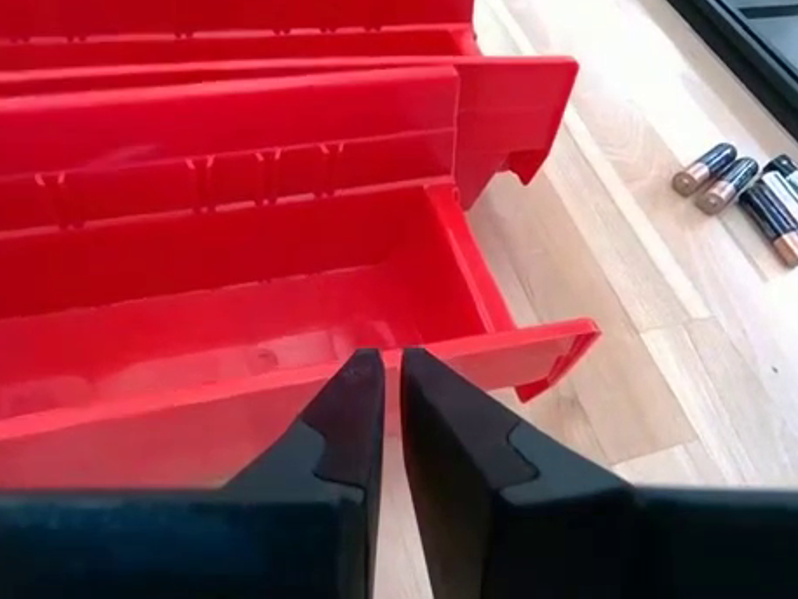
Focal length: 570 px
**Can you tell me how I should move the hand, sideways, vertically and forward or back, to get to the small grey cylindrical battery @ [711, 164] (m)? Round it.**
0.20 right, 0.00 up, 0.23 forward

